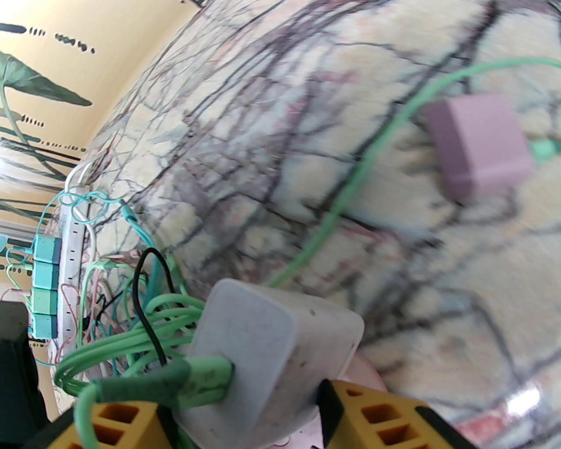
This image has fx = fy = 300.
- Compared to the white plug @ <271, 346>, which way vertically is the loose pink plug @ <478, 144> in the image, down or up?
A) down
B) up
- B
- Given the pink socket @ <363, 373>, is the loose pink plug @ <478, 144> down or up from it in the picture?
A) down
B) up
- B
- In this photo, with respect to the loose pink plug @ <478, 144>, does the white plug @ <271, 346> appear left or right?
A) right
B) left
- B
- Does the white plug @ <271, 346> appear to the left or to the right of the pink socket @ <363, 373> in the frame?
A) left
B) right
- A
